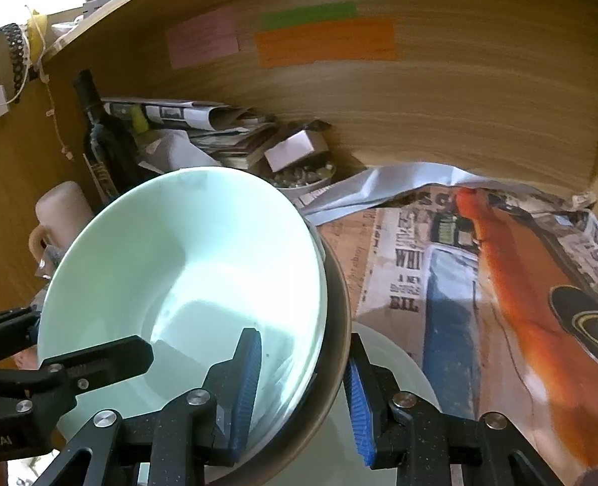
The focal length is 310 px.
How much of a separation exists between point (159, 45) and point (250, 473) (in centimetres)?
62.7

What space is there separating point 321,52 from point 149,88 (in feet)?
1.17

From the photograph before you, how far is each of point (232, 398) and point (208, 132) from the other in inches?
15.88

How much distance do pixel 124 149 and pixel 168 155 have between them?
0.07 metres

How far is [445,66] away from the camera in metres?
0.33

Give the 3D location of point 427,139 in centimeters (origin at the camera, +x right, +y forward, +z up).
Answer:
(18.7, 40.8, 15.3)

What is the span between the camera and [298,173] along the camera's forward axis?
1.422ft

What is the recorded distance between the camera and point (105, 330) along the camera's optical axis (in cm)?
14.8

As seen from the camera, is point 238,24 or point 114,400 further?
point 238,24

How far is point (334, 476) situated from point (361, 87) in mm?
449

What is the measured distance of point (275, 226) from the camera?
141mm

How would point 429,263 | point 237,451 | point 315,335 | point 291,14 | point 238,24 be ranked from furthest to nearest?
point 238,24 → point 291,14 → point 429,263 → point 315,335 → point 237,451

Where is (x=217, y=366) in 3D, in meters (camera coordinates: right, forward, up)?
(-0.027, 0.096, -0.041)

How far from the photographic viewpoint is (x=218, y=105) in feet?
1.31

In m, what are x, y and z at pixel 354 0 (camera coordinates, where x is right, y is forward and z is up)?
(0.074, 0.318, 0.328)

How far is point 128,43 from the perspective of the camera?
43.5 centimetres

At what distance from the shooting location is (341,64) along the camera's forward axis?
38.7 centimetres

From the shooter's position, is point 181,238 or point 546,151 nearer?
point 181,238

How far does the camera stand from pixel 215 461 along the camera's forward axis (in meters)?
0.06

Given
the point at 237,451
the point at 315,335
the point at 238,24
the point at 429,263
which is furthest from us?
the point at 238,24

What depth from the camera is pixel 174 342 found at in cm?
15.4

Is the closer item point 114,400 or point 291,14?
point 114,400

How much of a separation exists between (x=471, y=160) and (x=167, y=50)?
0.55 m
